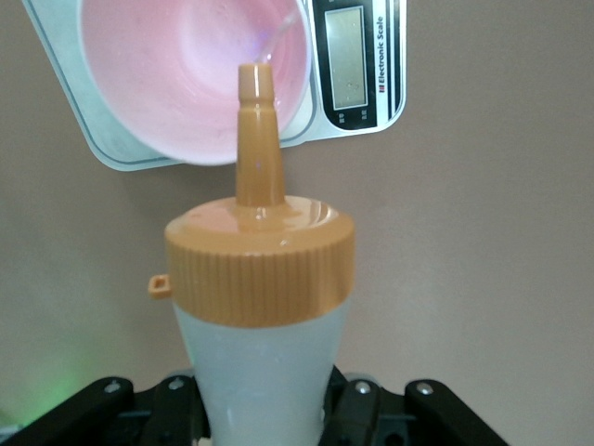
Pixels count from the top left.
What distance separates the whitish bottle at pixel (264, 373) from the camera?
[A] 6.3 centimetres
[B] 4.2 centimetres
[C] 9.5 centimetres
Answer: [C] 9.5 centimetres
Estimate how far from the lens the pink cup at pixel (177, 84) is.
[A] 77.4 centimetres
[B] 35.9 centimetres
[C] 16.6 centimetres
[D] 7.7 centimetres
Answer: [C] 16.6 centimetres
Is the gap between the camera and the surface at (225, 376) smaller than 16 centimetres?
[A] No
[B] Yes
Answer: [B] Yes
What's the depth of the surface at (246, 419) in this frame?
[A] 4.7 centimetres
[B] 10.3 centimetres
Answer: [B] 10.3 centimetres
